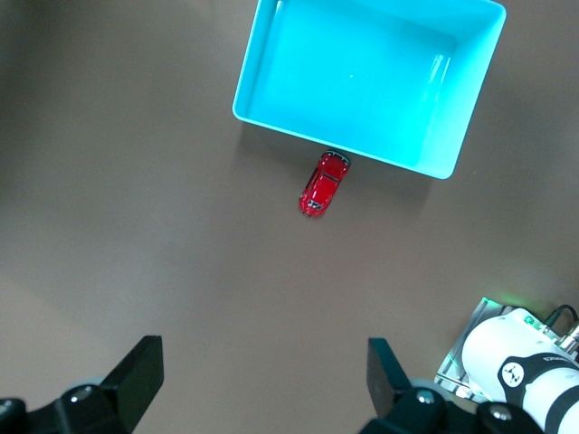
How far is the surface at (201, 243) from where the picture was taken? -> 0.523 metres
i need the depth for the beetle seen at (324, 183) -> 0.512 metres
What's the length of the vector from the beetle seen at (324, 183) to the box seen at (371, 82)? -> 0.163 metres
